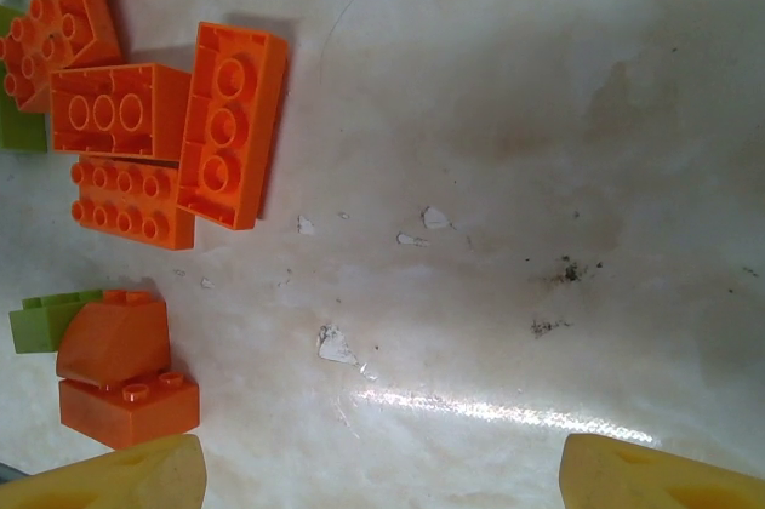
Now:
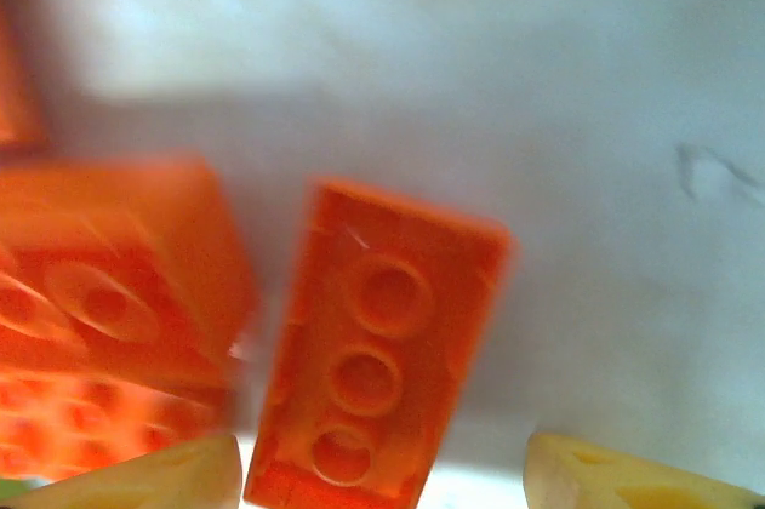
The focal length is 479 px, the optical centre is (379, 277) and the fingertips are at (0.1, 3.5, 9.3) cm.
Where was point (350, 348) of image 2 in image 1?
[216, 109]
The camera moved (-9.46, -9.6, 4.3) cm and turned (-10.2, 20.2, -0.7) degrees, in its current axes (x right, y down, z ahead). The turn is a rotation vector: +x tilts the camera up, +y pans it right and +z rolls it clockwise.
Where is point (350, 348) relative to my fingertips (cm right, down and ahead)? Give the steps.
In image 1: (216, 109)
Lens distortion: small
With the camera's turn undone = (216, 109) rotated by (10.2, -20.2, 0.7) degrees = (-36, -53)
Parallax in y = -53 - 348 = -401 px
Pixels from centre = -53 - 277 = -330 px
Depth = (focal length * move down - pixels from centre * move ahead) / parallax = (479 * (-9.6) - (-330) * 4.3) / (-401) = (-4598.4 - (-1419)) / (-401) = -3179.4 / (-401) = 7.9 cm
Right of the camera = (x - centre x) * depth / focal length = (350 - 379) * 7.9 / 479 = -0.5 cm
Down from the camera = (y - centre y) * depth / focal length = (348 - 277) * 7.9 / 479 = 1.2 cm
Offset = (right, down, depth) - fingertips = (-0.5, 1.2, 7.9) - (0.1, 3.5, 9.3) = (-0.6, -2.3, -1.4) cm
Between the fingers? no
